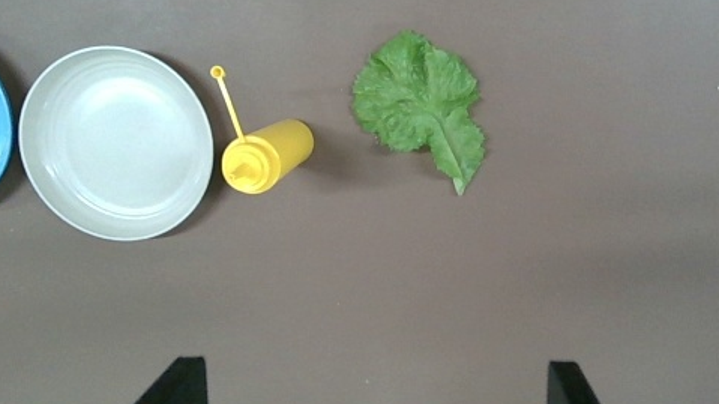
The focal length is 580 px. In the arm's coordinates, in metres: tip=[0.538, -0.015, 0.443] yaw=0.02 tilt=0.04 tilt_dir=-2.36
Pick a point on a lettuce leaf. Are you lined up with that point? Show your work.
Lettuce leaf: at (415, 89)
Spot straight below the gripper: (418, 160)
Error right in the picture ≈ -0.003 m
Error up in the picture ≈ 0.073 m
Picture right, in the arm's axes = (cos(yaw), sin(yaw)) = (cos(0.02), sin(0.02)) = (1.000, 0.020)
Picture up, in the arm's axes = (-sin(yaw), cos(yaw)) = (-0.020, 1.000)
Move = error right * picture right + error up * picture up = -0.003 * (1.000, 0.020) + 0.073 * (-0.020, 1.000) = (-0.004, 0.073) m
New position = tip + move = (0.538, -0.015) + (-0.004, 0.073) = (0.534, 0.058) m
Length of the move = sqrt((-0.004)^2 + 0.073^2) = 0.073 m
Lined up (within 0.02 m)? 0.073 >= 0.02, so no
